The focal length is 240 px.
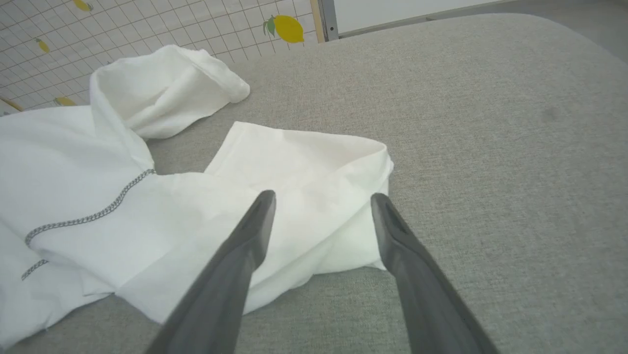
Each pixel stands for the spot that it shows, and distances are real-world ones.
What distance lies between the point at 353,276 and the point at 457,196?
8.6 cm

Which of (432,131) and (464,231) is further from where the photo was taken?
(432,131)

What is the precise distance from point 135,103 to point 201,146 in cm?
7.5

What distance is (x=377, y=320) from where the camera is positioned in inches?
5.01

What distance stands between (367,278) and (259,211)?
0.08m

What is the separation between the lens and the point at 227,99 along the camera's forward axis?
0.26 m

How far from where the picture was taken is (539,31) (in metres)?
0.26

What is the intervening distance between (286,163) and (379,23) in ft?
3.15

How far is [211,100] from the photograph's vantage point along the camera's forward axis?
25.1cm

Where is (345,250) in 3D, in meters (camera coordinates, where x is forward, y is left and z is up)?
(0.143, -0.018, -0.044)

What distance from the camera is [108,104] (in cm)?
19.7

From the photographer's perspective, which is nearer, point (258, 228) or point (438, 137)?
point (258, 228)

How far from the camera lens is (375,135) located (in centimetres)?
19.8

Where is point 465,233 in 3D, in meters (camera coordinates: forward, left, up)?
(0.145, -0.091, -0.035)

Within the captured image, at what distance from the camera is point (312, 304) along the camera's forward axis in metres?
0.14

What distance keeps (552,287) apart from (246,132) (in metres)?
0.23

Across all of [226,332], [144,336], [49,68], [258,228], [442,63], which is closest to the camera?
[226,332]

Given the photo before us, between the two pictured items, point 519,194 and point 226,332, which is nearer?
point 226,332

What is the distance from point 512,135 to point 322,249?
0.17 metres

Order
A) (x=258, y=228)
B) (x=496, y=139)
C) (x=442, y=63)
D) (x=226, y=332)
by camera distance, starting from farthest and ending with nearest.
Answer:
(x=442, y=63), (x=496, y=139), (x=258, y=228), (x=226, y=332)

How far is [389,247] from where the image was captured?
8.3cm

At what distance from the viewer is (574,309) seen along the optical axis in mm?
114

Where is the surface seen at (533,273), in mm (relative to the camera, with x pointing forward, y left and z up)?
(127, -118, -52)
